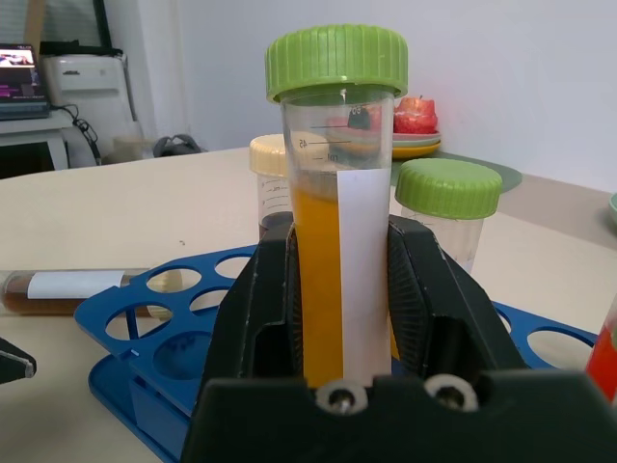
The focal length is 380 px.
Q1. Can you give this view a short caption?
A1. Robot gripper holding a capped sample tube

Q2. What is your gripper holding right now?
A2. I'm holding a clear tube of orange liquid with a green cap and a white label.

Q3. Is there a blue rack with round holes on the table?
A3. Yes, there is.

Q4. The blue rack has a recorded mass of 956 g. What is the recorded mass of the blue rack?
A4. 956 g

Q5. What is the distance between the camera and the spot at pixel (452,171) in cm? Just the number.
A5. 11.8

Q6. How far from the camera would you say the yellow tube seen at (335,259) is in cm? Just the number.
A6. 8.5

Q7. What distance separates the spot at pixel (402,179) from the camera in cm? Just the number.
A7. 12.2

